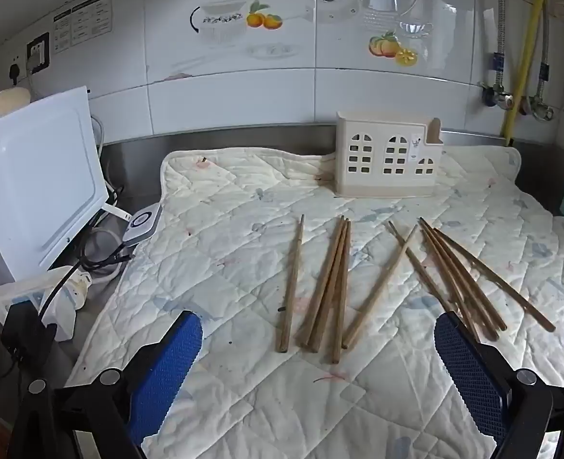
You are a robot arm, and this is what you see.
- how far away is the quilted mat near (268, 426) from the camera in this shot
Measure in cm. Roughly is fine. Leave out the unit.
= 19
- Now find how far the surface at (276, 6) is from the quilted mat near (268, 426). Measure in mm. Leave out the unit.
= 596
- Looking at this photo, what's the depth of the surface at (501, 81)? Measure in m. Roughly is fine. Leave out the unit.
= 0.43
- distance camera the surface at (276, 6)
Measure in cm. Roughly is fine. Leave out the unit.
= 43
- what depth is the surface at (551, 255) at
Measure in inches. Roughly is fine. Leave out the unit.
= 13
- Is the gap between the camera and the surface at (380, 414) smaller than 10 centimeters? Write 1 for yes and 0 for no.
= 0
